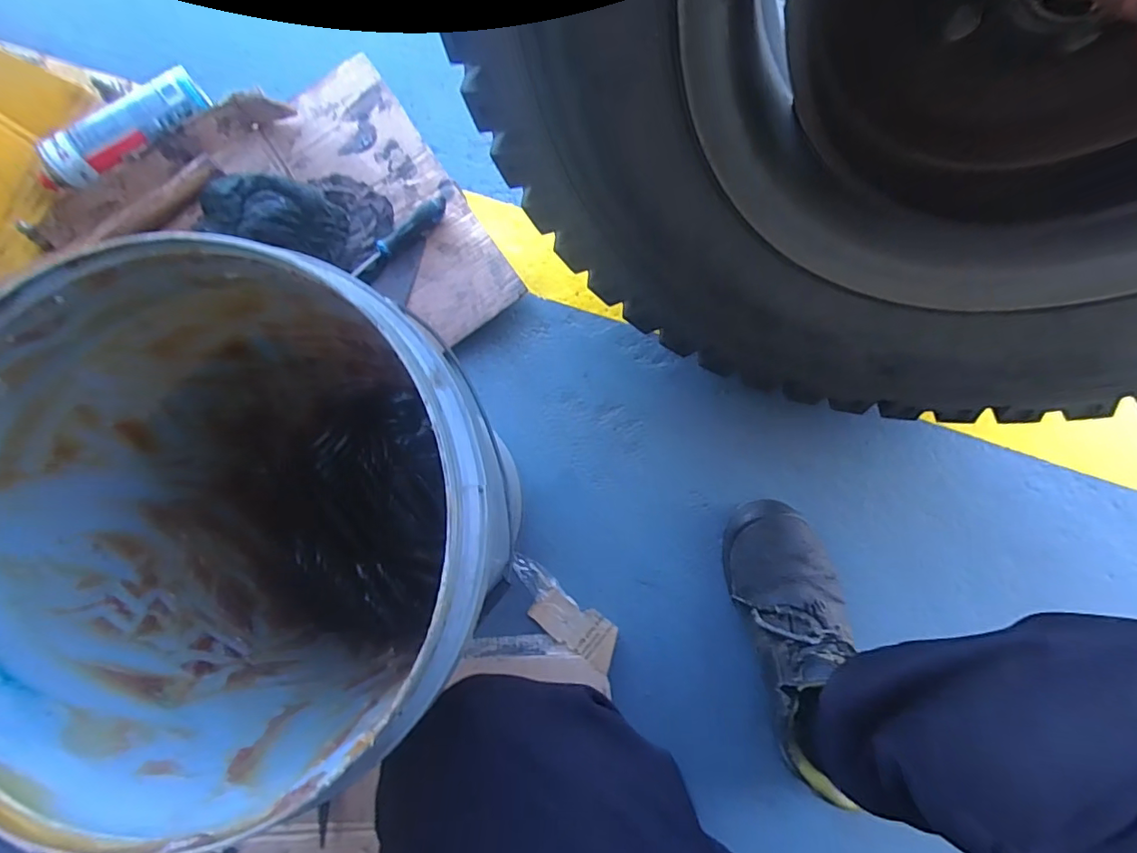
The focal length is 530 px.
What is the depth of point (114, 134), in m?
0.67
